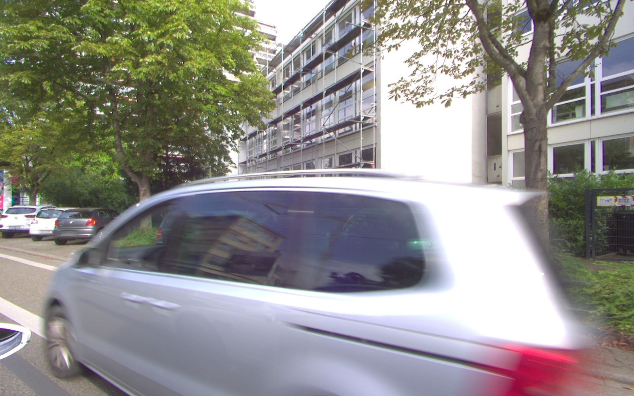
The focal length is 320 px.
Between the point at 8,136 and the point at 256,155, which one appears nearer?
the point at 8,136

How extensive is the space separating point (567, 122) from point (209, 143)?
54.1ft

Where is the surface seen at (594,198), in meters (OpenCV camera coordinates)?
(8.02, -0.17, 9.39)

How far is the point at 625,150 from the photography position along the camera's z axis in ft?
54.1

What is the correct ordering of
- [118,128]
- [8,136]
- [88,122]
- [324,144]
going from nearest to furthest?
[118,128]
[88,122]
[324,144]
[8,136]

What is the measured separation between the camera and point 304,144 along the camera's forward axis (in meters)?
20.7

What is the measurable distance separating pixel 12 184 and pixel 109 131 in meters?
12.3

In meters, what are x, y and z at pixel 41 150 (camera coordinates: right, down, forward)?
(-19.55, -3.63, 22.98)

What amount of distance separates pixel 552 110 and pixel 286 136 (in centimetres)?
1962

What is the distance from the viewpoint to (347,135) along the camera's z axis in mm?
16739

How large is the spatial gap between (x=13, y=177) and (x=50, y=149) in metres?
2.96

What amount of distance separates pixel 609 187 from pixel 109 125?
1953 cm

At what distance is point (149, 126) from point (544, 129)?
12.6 m

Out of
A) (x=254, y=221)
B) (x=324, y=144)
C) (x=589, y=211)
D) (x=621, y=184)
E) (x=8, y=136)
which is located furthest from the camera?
(x=8, y=136)

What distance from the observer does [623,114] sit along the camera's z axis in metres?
12.7

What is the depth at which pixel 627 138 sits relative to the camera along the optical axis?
12.8 metres

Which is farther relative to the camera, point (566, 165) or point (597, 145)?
point (566, 165)

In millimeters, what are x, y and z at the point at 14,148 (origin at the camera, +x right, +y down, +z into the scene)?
(-18124, -3215, 19399)

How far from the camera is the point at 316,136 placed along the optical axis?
18.5m

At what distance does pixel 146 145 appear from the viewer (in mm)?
12714

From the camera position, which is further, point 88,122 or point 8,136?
point 8,136

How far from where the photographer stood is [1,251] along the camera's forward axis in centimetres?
1122

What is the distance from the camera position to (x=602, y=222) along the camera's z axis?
9.69m
